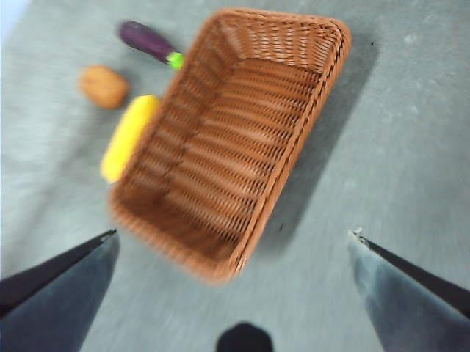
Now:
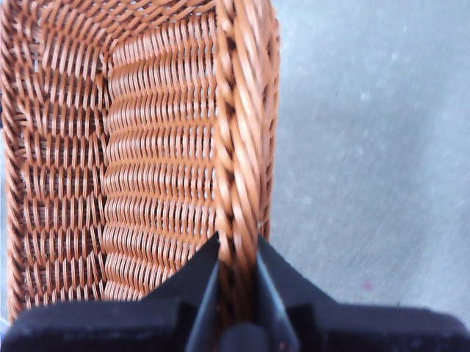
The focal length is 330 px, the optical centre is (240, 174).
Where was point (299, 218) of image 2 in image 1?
[343, 208]
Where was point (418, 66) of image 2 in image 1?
out of view
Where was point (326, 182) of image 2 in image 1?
[372, 159]
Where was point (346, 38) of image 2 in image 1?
out of view
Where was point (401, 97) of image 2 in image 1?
[460, 32]
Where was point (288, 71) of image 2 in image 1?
hidden
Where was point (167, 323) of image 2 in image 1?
on the gripper
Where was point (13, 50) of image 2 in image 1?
out of view
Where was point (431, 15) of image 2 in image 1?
out of view
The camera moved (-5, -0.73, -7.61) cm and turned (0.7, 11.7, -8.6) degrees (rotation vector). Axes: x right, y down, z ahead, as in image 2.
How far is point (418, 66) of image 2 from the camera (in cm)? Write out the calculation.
Match in image 1: out of view, so can't triangulate
Estimated depth ≈ 48.9 cm
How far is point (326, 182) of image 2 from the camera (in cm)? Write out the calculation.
Match in image 1: (372, 159)
Lens distortion: small
With the camera's turn undone = (372, 159) rotated by (-0.7, -11.7, 8.6) degrees = (299, 178)
Parallax in x = 299 - 326 = -27 px
Pixels from centre = 299 - 240 = 59 px
Depth = (focal length * move right - pixels from centre * move ahead) / parallax = (330 * (-5) - 59 * (-7.61)) / (-27) = (-1650 - (-448.99)) / (-27) = -1201.01 / (-27) = 44.5 cm
